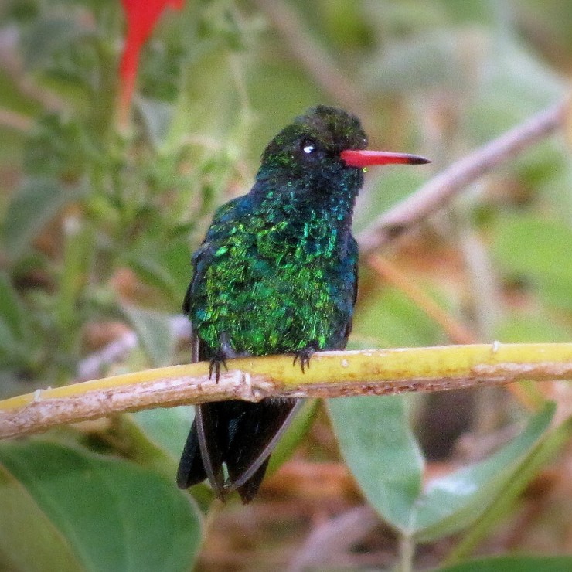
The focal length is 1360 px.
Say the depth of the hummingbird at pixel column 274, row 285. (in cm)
25.2
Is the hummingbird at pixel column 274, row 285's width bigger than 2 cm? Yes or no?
Yes.
